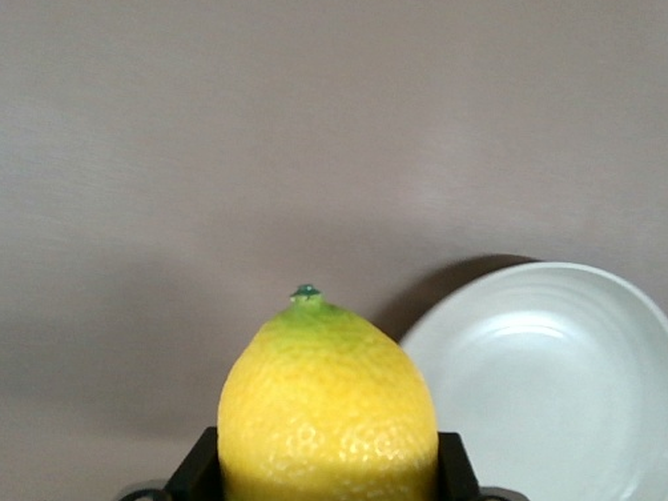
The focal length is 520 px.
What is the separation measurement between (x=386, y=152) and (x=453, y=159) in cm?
3.6

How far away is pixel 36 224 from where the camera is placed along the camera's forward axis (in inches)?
9.31

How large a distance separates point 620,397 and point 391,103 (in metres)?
0.209

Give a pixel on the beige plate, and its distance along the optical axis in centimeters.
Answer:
(562, 388), 27.8 centimeters

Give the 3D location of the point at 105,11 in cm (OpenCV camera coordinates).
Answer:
(-9.9, -10.4, 23.5)

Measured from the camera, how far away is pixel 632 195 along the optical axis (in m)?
0.288

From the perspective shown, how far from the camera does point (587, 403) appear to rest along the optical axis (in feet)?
0.922

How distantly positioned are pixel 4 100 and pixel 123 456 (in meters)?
0.169

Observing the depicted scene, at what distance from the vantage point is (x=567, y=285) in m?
0.265

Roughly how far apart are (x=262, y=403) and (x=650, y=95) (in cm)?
28.2

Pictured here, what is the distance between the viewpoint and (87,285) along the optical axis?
24.2 centimetres

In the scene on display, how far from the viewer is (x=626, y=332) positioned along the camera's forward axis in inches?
10.79

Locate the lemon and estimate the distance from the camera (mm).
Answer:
(329, 441), 120 mm

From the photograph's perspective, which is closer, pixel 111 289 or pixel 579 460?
pixel 111 289

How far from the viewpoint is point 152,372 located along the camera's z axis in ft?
0.820

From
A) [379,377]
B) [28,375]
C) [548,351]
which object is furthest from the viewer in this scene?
[548,351]

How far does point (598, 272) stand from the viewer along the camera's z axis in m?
0.262

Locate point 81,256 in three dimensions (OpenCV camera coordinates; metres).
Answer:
(-0.114, 0.003, 0.240)

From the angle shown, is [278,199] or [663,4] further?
[663,4]
